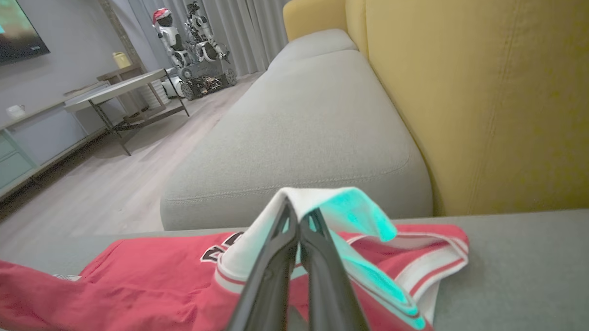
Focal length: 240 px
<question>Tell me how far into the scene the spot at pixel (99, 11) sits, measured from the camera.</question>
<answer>2.75 metres.</answer>
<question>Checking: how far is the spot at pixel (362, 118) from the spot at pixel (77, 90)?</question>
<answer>2.73 metres.</answer>
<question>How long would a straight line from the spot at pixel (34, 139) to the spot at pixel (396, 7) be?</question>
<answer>2.47 metres.</answer>
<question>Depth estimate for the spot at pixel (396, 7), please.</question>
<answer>0.59 metres.</answer>
